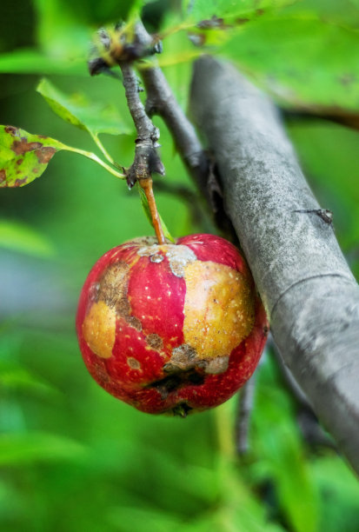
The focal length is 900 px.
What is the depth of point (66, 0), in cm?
27.0
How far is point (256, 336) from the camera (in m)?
0.32
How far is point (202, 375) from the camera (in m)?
0.31
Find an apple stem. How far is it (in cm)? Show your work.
Position in the image: (153, 208)
Edge pixels: (144, 178), (162, 243)
Span in the image = √((162 − 144)² + (243 − 178)²) = 67 px
True span ≈ 2.3 cm
Depth = focal length × true span ÷ span in the image = 900 × 2.3 ÷ 67 = 30.9 cm
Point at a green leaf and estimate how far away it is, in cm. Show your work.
Position in the image: (83, 111)
Edge pixels: (36, 89), (130, 132)
Span in the image = √((130 − 36)² + (132 − 89)²) = 103 px
True span ≈ 4.2 cm
Depth = focal length × true span ÷ span in the image = 900 × 4.2 ÷ 103 = 36.7 cm
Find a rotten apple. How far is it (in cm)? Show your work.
Position in the image: (170, 323)
Edge pixels: (76, 325), (266, 320)
Span in the image = √((266 − 76)² + (325 − 320)²) = 190 px
True span ≈ 6.5 cm
Depth = focal length × true span ÷ span in the image = 900 × 6.5 ÷ 190 = 30.8 cm
